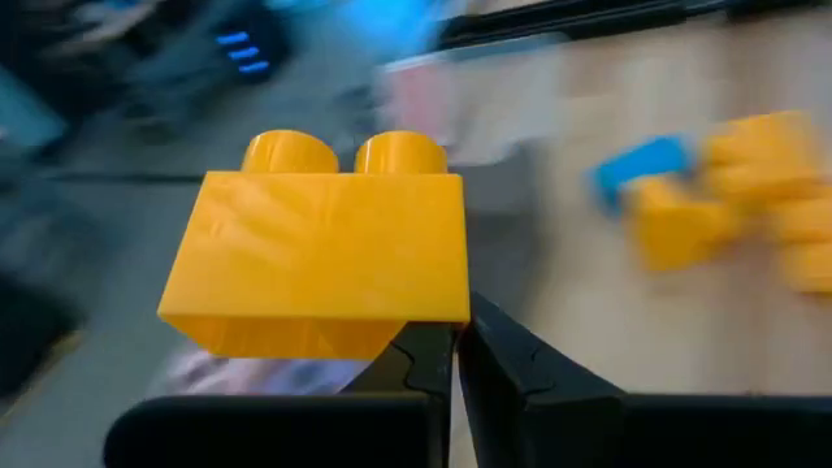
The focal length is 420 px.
Input: Suppose someone pokes the single-stud yellow block near (683,228) so it slides right in the picture; does it go away from the centre or toward the centre of the frame?
Output: away from the centre
Input: Suppose someone rolled the single-stud yellow block near (683,228) directly at the orange-yellow block near (321,260). Would it head toward the left or right of the photo?
Output: left
Input: Would the single-stud yellow block near (683,228) need a longer hook than the orange-yellow block near (321,260) to pull it in to the camera?
Output: yes
Input: For a time-of-flight sensor at the lens, would the orange-yellow block near (321,260) or the single-stud yellow block near (683,228) return its echo earlier? Answer the single-stud yellow block near (683,228) or the orange-yellow block near (321,260).
Output: the orange-yellow block
